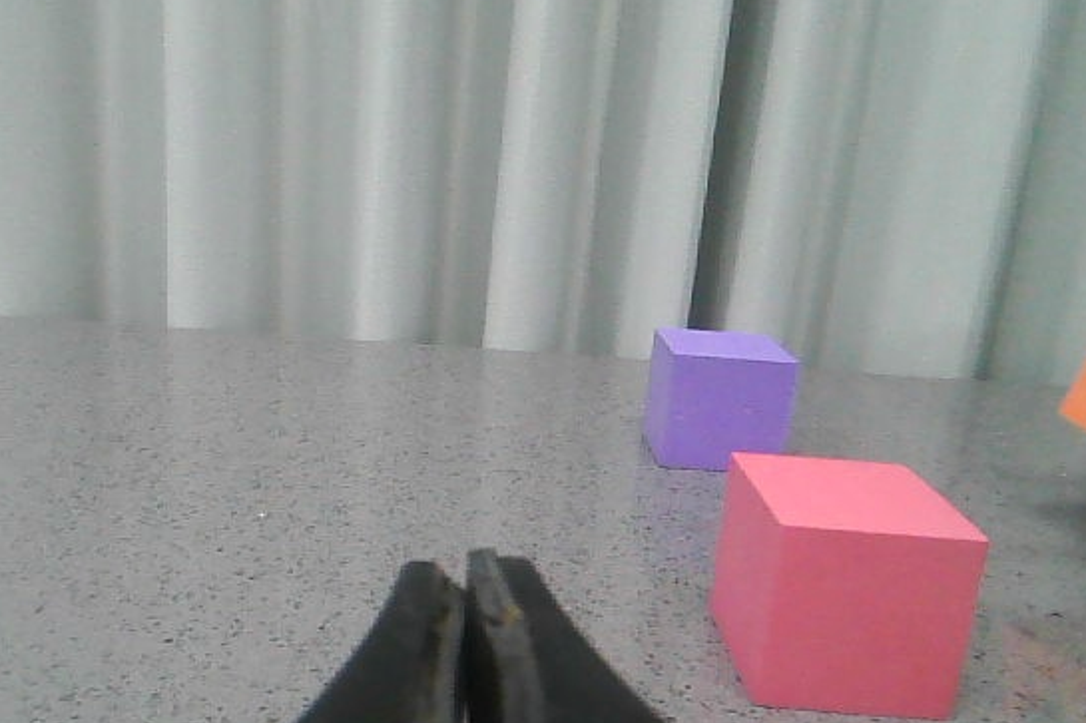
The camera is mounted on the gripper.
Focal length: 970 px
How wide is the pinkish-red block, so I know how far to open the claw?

8.1 centimetres.

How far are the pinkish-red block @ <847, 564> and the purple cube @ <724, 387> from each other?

20.1 centimetres.

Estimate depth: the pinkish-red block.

28.2 centimetres.

